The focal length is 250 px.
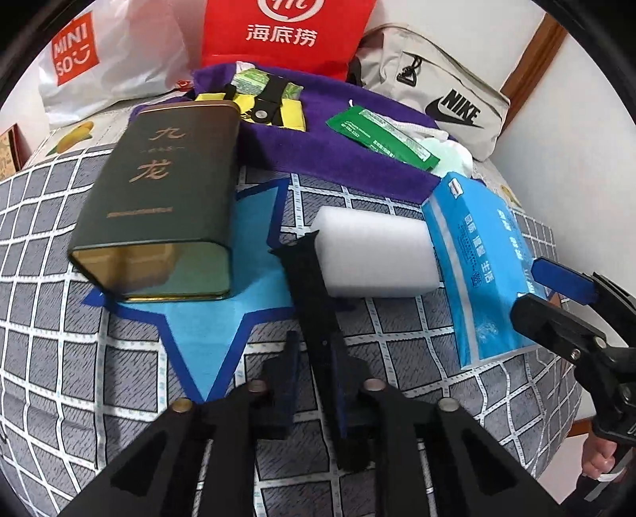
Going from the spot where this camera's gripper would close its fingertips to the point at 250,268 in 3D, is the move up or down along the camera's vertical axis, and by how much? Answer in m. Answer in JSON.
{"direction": "up", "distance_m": 0.040}

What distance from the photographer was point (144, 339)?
109 millimetres

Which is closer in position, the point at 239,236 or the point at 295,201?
the point at 239,236

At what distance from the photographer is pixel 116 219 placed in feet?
0.237

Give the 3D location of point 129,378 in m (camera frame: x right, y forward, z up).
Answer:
(-0.099, 0.095, -0.055)

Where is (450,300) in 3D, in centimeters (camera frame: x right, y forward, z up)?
(11.0, 17.4, -2.0)

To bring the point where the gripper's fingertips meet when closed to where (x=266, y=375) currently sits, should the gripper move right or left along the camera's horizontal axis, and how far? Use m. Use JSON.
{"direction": "left", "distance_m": 0.018}

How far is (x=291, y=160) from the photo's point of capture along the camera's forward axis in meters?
0.178

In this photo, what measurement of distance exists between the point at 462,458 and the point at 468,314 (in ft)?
0.440

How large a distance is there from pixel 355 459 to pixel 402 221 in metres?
0.146

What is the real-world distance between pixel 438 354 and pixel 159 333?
180mm

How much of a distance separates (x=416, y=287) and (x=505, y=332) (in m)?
0.068

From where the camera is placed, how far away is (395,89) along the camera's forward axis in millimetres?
283

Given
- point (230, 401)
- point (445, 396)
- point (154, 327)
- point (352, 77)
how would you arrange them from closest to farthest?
1. point (230, 401)
2. point (154, 327)
3. point (445, 396)
4. point (352, 77)

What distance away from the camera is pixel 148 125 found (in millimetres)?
99

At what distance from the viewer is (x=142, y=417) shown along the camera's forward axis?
0.087 m

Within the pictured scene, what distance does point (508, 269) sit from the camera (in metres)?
0.131

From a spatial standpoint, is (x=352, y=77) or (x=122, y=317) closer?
(x=122, y=317)

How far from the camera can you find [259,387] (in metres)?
0.078

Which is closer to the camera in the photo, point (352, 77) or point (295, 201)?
point (295, 201)

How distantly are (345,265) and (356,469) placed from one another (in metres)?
0.115

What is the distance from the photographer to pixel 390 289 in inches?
5.44

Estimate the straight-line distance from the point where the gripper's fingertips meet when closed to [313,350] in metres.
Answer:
0.008

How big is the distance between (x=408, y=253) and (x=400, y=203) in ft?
0.297

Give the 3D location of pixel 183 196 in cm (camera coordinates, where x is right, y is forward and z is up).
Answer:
(-5.3, 8.5, 3.2)

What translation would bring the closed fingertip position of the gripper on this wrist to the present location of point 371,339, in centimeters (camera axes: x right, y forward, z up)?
(3.6, 1.4, -0.4)

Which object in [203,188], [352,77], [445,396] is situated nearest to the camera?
[203,188]
